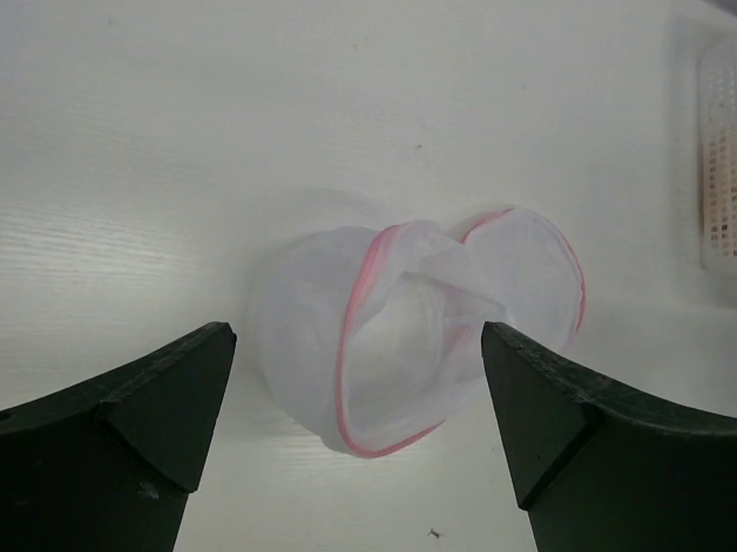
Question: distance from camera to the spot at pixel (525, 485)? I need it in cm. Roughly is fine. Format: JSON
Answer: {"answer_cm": 11}

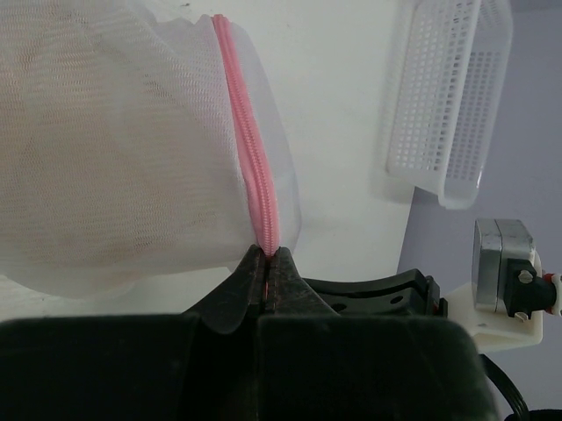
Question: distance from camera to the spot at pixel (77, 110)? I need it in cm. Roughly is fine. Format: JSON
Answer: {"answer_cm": 19}

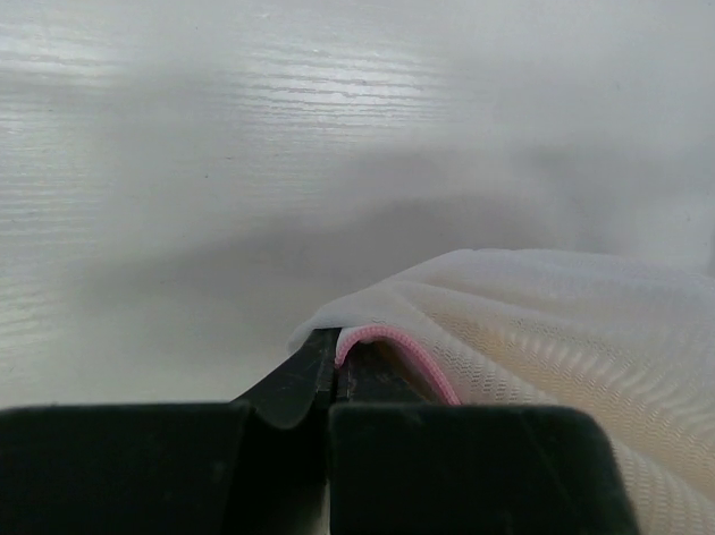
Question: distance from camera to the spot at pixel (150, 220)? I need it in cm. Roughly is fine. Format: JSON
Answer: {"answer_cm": 17}

